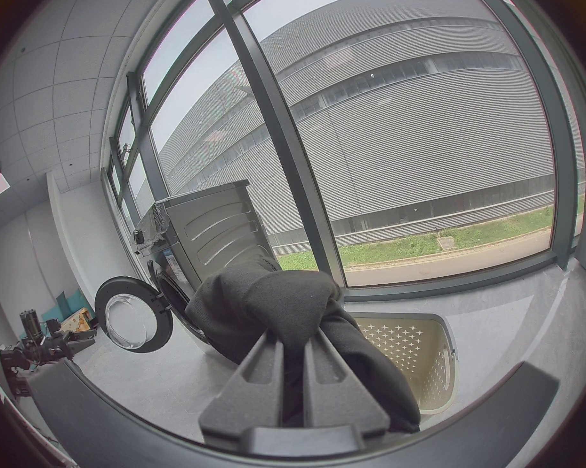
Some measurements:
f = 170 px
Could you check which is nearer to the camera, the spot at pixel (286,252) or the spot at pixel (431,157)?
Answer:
The spot at pixel (431,157)
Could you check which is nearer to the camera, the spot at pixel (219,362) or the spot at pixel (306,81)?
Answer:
The spot at pixel (306,81)
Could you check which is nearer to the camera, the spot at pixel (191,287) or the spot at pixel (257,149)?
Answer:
The spot at pixel (191,287)
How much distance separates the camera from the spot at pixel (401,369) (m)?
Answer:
Approx. 0.432 m
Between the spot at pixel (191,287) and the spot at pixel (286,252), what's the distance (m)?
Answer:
Approx. 0.683 m
